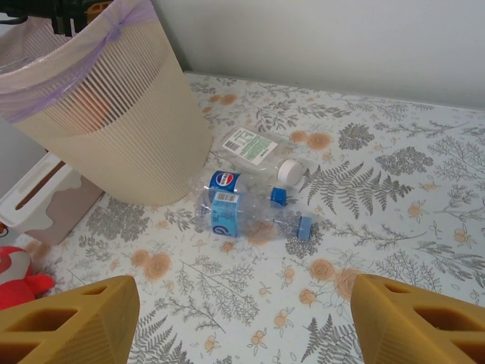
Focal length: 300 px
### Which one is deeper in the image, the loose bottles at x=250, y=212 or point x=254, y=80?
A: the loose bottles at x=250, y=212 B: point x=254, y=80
B

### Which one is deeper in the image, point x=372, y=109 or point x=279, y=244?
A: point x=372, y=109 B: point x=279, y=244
A

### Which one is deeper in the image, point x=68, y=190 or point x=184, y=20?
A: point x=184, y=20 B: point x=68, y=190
A

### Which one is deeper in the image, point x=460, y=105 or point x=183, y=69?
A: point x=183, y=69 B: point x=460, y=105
A

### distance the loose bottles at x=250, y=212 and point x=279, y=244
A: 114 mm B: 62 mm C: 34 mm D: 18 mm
B

